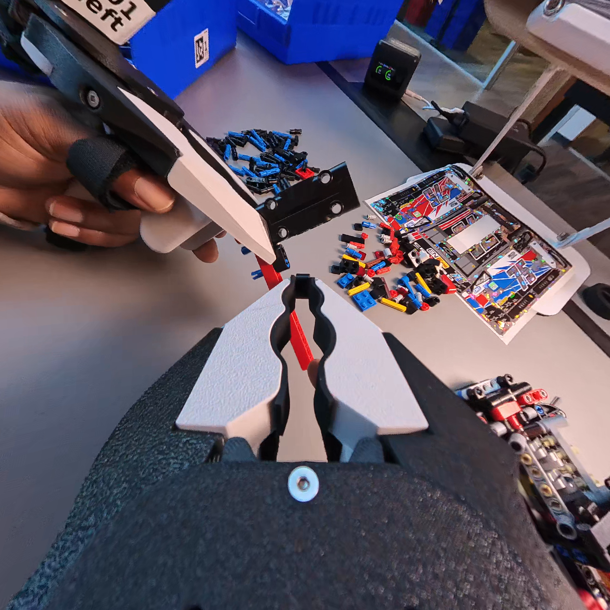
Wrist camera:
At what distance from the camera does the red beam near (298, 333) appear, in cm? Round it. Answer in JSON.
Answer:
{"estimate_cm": 15}
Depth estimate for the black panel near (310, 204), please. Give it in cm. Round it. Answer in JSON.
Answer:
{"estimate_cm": 14}
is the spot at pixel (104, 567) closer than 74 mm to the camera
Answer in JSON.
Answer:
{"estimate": true}
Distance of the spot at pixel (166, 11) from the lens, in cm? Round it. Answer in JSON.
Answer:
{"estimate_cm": 24}
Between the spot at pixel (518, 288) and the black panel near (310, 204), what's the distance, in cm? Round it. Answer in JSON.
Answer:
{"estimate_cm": 27}
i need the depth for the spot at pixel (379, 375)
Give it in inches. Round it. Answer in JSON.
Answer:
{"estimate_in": 3}
